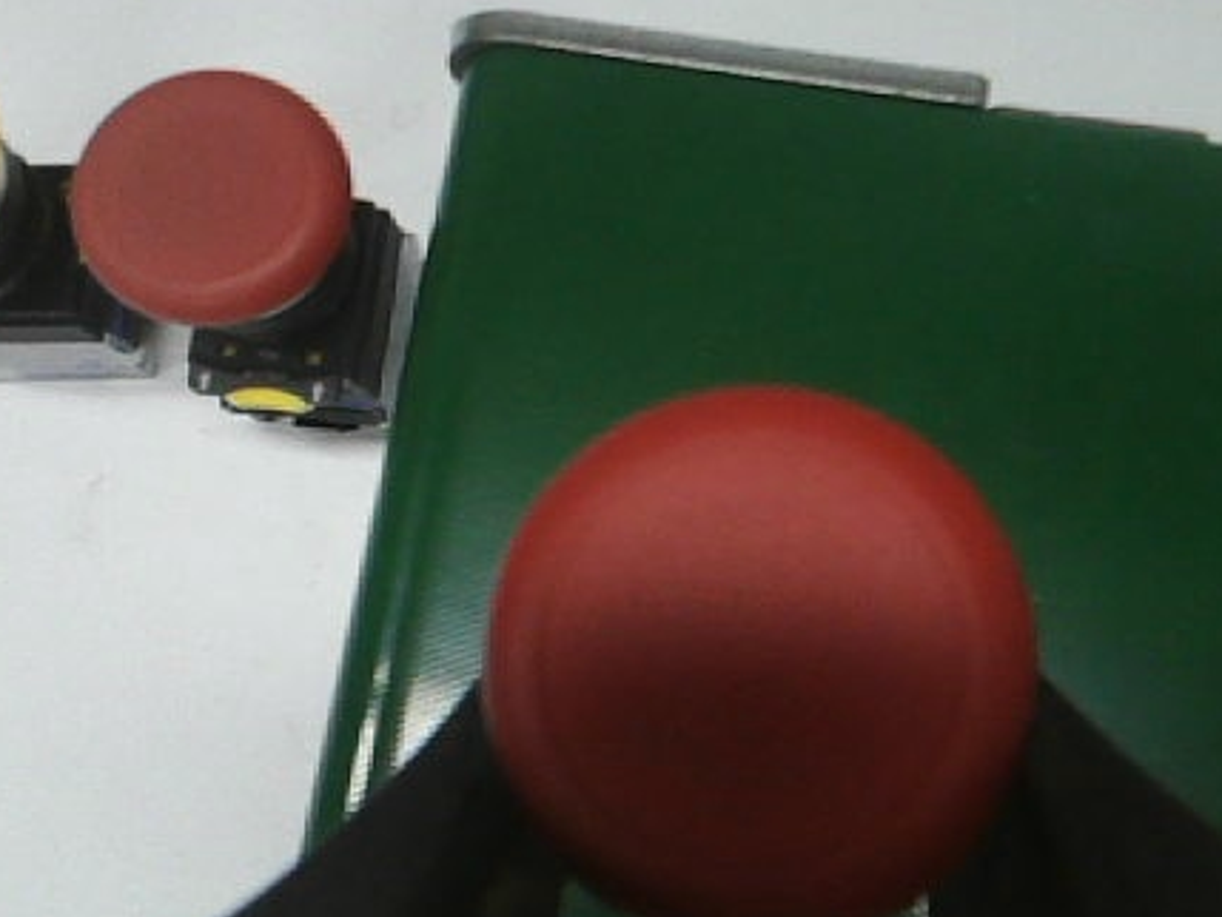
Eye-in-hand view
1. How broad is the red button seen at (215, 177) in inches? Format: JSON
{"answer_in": 1.5}
